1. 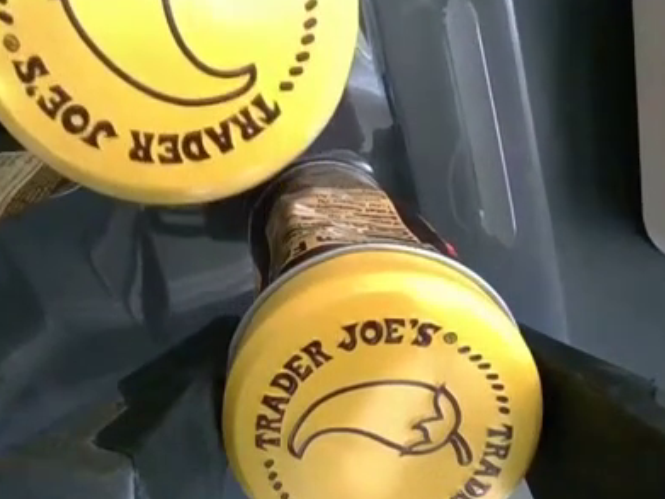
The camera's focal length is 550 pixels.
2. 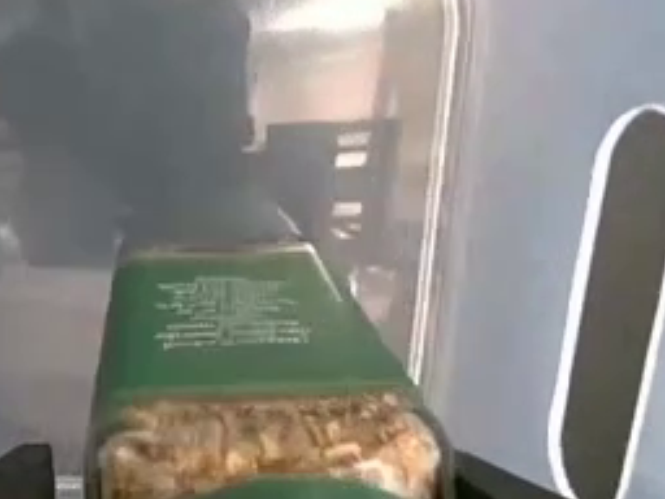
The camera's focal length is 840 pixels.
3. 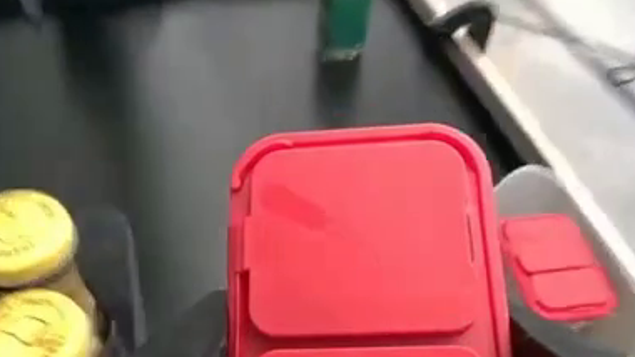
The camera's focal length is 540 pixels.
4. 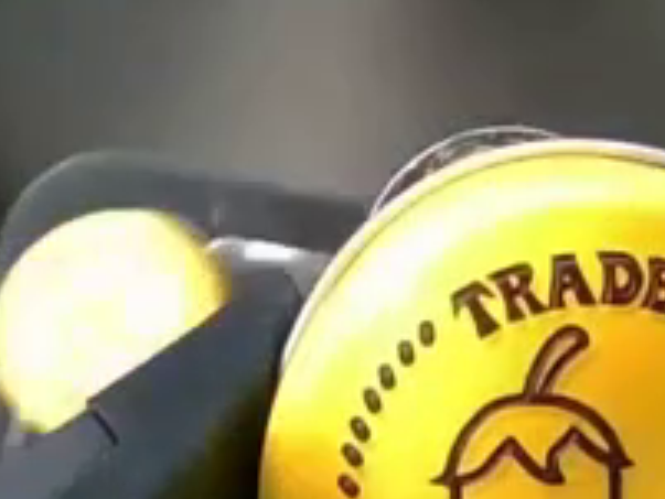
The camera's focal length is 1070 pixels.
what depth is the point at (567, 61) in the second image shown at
0.177m.
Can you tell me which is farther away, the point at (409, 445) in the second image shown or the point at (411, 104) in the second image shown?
The point at (411, 104) in the second image shown.
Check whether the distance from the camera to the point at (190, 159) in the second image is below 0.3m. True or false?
True.
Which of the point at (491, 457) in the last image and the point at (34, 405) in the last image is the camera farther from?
The point at (34, 405) in the last image.
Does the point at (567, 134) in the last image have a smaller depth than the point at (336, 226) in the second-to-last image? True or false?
False.
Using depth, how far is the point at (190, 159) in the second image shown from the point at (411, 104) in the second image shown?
0.044m.
